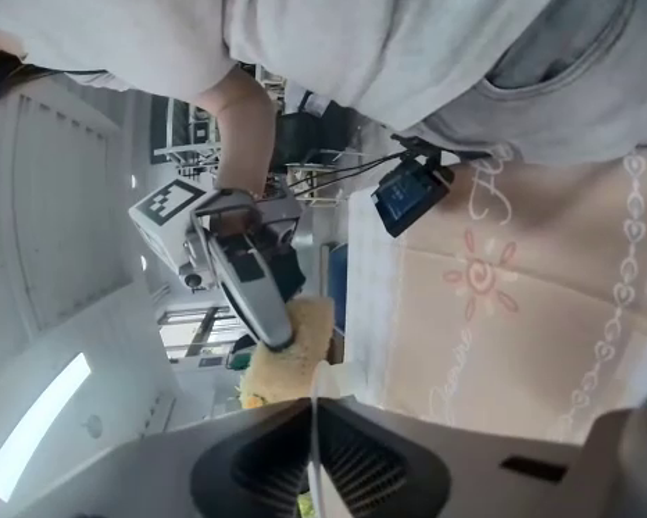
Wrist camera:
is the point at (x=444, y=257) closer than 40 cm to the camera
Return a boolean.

true

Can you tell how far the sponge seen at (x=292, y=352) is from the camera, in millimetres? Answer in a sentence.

The z-distance from the camera to the sponge seen at (x=292, y=352) is 152 mm.

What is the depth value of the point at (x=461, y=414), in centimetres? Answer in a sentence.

The estimated depth of the point at (x=461, y=414) from the camera is 20.9 cm.

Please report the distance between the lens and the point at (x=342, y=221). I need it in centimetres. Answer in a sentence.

Along the camera's viewing axis, the point at (x=342, y=221) is 213.9 cm out.

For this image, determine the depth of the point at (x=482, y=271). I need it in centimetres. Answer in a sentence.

From where the picture was taken, the point at (x=482, y=271) is about 20.2 cm away.

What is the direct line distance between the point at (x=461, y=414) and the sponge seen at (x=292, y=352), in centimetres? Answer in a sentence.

The segment joining the point at (x=461, y=414) and the sponge seen at (x=292, y=352) has a length of 26.1 cm.

